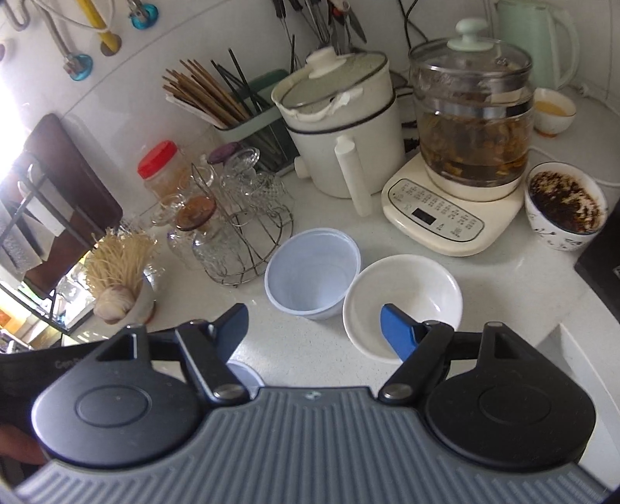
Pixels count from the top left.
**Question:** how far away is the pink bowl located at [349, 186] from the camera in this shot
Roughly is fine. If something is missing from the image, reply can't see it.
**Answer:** can't see it

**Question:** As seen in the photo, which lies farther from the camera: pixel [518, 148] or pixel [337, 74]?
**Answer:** Pixel [337, 74].

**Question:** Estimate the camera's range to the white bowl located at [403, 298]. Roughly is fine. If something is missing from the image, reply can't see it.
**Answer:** About 314 mm.

